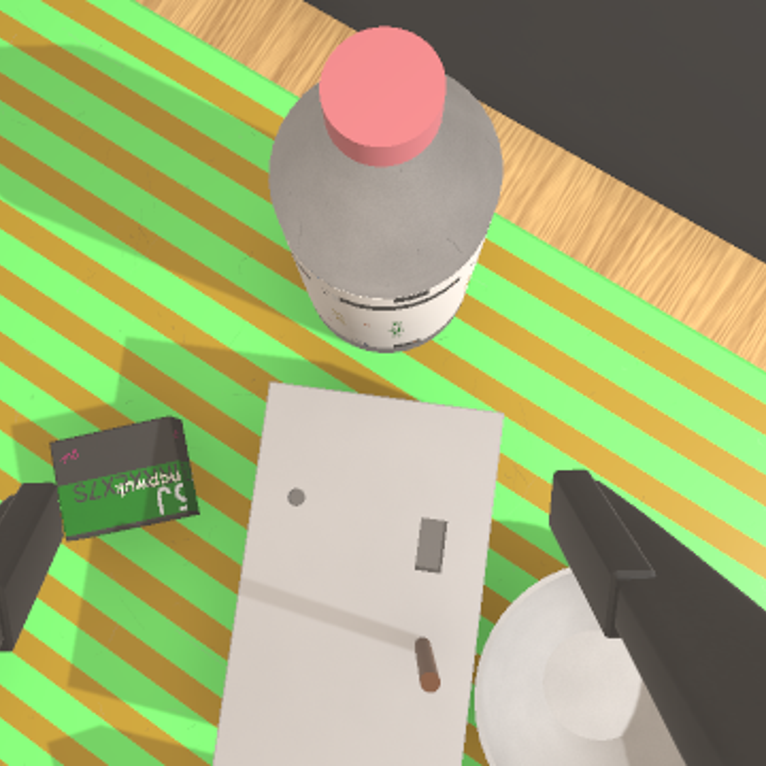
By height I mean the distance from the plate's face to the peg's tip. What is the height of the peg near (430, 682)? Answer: about 63 mm
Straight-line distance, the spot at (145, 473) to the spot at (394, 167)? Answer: about 193 mm
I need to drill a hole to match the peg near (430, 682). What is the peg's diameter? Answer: about 6 mm
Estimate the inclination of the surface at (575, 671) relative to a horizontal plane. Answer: about 0 degrees
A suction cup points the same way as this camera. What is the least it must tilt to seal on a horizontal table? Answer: about 7 degrees
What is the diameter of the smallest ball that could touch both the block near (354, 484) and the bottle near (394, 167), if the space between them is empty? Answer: about 26 mm
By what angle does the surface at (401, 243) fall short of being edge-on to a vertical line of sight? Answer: about 30 degrees
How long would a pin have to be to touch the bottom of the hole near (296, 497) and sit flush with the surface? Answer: about 9 mm
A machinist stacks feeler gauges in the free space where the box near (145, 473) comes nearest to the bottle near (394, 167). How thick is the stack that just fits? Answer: about 76 mm
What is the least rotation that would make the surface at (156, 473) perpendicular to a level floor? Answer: about 90 degrees
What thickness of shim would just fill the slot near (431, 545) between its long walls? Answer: about 9 mm
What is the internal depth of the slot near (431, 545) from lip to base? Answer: about 18 mm
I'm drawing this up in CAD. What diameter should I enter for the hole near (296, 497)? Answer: about 6 mm
